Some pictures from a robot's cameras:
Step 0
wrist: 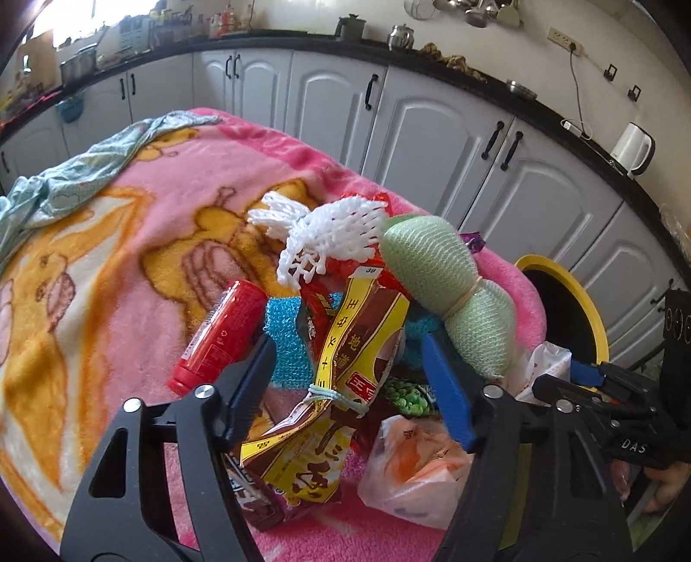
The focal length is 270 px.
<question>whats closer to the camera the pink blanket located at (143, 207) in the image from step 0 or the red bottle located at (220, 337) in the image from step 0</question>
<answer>the red bottle</answer>
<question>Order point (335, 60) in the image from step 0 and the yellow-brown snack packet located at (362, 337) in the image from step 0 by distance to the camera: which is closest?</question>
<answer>the yellow-brown snack packet located at (362, 337) in the image from step 0</answer>
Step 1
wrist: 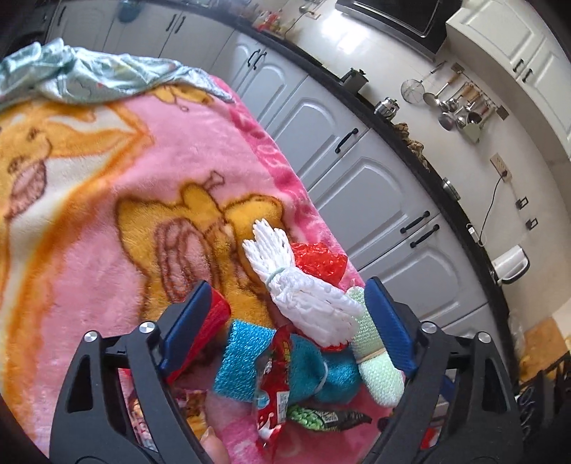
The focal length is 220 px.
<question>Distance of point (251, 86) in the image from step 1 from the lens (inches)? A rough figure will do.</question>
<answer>41 inches</answer>
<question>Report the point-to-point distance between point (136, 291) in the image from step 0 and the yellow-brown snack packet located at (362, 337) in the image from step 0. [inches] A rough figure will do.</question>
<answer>8 inches</answer>
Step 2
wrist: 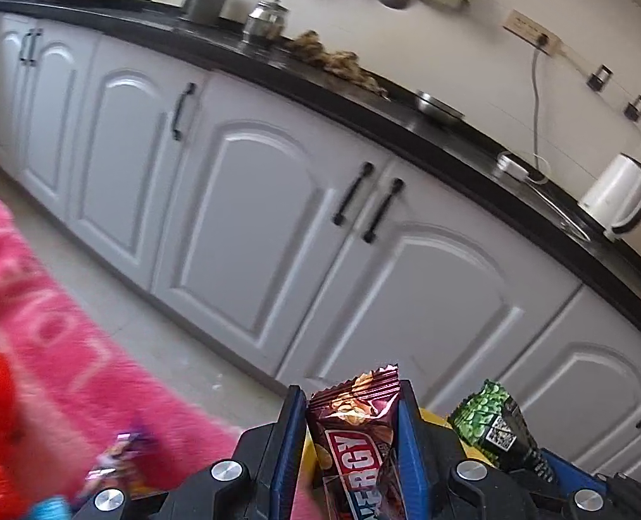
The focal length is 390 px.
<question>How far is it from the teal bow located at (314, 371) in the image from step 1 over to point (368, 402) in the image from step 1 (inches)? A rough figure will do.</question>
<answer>5 inches</answer>
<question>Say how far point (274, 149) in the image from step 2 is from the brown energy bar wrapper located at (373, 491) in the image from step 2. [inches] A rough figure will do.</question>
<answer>26 inches</answer>
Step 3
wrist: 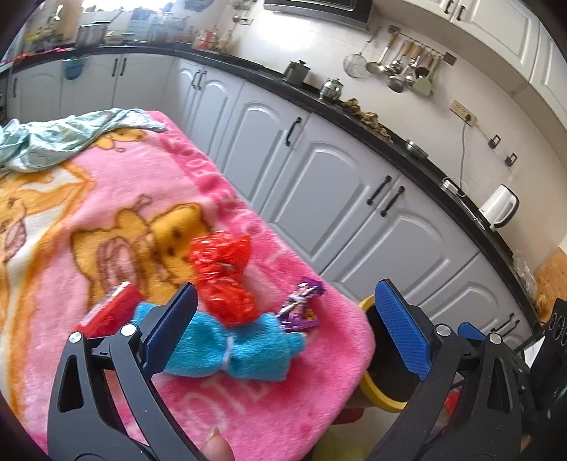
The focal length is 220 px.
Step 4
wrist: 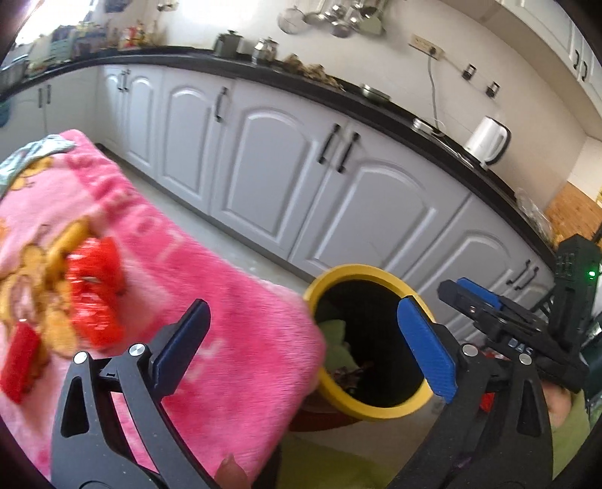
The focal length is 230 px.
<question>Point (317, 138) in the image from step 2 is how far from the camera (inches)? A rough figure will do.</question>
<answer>26 inches</answer>
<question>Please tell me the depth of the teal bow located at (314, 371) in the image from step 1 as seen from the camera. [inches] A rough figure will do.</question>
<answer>6 inches</answer>
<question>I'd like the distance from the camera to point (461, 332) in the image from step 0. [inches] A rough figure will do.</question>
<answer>6 inches</answer>
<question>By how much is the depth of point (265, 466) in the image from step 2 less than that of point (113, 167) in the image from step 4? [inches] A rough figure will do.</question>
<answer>9 inches</answer>
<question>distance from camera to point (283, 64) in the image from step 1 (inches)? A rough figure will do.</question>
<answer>35 inches</answer>
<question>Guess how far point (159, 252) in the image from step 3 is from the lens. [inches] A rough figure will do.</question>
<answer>9 inches</answer>
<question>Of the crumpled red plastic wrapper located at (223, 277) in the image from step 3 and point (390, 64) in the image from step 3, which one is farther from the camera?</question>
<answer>point (390, 64) in the image from step 3</answer>
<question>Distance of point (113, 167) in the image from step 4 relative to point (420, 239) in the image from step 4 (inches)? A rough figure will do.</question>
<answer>32 inches</answer>
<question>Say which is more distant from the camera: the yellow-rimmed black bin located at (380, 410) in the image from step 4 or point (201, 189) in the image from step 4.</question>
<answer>point (201, 189) in the image from step 4</answer>
